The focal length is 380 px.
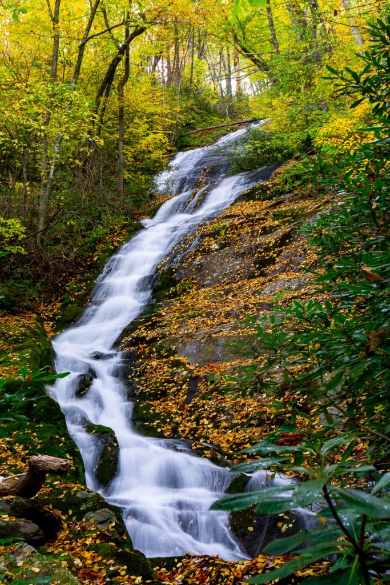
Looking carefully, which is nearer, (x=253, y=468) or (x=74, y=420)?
(x=253, y=468)

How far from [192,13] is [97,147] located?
630 centimetres

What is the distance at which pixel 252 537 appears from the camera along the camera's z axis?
414 centimetres

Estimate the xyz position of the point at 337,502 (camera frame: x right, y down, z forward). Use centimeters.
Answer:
(29, 44, 78)

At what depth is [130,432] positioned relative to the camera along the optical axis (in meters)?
6.36

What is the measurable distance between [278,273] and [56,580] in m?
7.30

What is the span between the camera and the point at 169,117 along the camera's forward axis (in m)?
22.2

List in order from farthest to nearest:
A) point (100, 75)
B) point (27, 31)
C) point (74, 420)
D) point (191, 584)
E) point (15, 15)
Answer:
point (100, 75), point (27, 31), point (74, 420), point (15, 15), point (191, 584)

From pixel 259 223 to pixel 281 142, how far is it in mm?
4474

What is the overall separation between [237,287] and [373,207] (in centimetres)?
695

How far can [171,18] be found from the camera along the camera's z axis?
14.2 meters

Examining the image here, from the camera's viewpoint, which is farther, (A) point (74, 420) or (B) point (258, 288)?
(B) point (258, 288)

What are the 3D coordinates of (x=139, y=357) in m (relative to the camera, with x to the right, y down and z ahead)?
(-1.19, 1.40, 8.05)

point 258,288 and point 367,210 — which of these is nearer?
point 367,210

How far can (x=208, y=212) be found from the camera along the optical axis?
47.0 ft

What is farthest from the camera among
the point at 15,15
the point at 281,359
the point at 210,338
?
the point at 210,338

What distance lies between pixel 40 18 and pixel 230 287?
1315 cm

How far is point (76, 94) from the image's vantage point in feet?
33.3

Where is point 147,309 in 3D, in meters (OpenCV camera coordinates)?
(-1.30, 0.46, 10.28)

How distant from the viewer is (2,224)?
11.0 m

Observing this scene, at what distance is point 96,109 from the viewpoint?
1623cm

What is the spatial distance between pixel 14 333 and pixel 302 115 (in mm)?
10377

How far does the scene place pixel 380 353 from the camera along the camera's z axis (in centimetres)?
164
